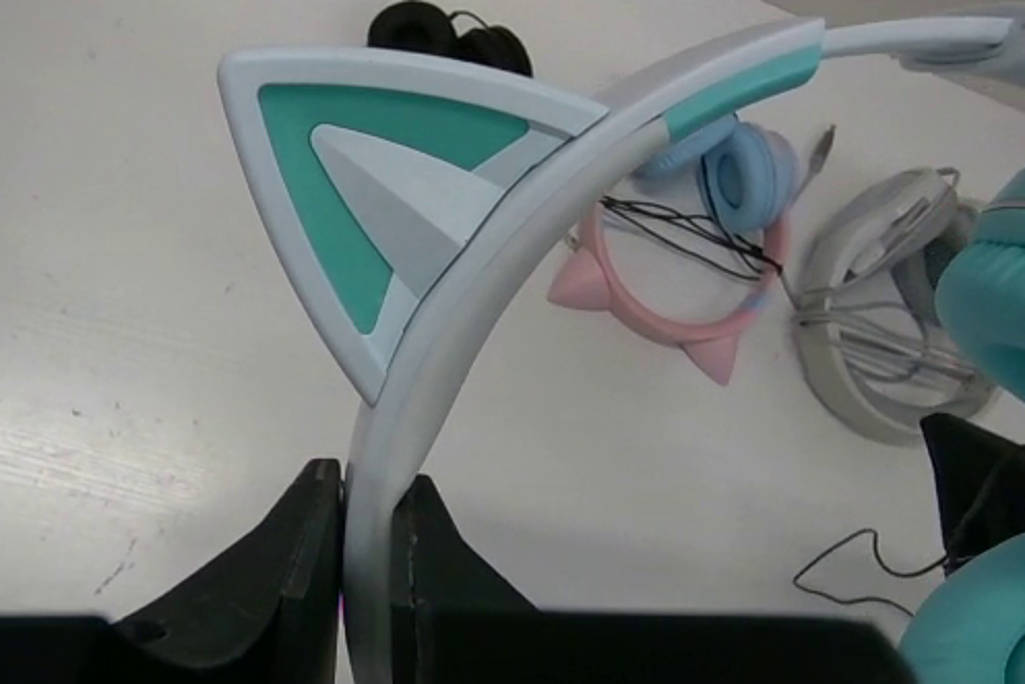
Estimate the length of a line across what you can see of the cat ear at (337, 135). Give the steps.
Real size ≈ 3.8 cm
Endpoints: (237, 54), (468, 241)
Size in pixels = sqrt((468 - 237)^2 + (241 - 54)^2) = 297 px
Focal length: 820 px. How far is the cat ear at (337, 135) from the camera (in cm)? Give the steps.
Distance from the camera = focal length * real size / size in pixels = 820 * 3.8 / 297 = 10.5 cm
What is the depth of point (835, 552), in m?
0.669
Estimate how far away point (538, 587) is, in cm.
59.0
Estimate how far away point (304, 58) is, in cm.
10.3
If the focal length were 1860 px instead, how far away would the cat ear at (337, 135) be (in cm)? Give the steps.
Distance from the camera = focal length * real size / size in pixels = 1860 * 3.8 / 297 = 23.8 cm
